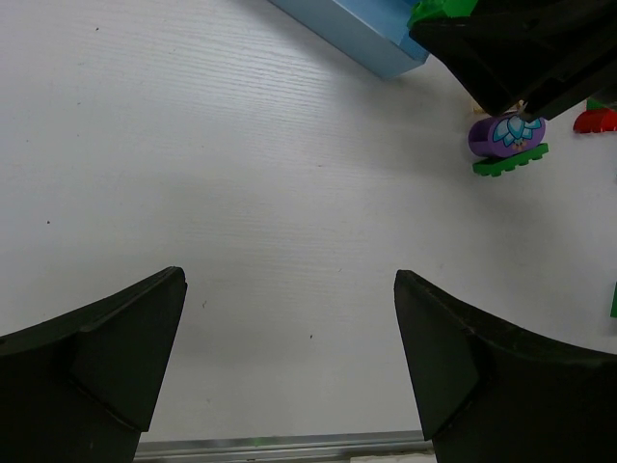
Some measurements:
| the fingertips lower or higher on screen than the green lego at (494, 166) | lower |
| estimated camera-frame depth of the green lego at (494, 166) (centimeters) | 36.7 |
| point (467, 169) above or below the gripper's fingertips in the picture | above |
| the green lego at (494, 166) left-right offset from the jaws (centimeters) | right 19.2 |
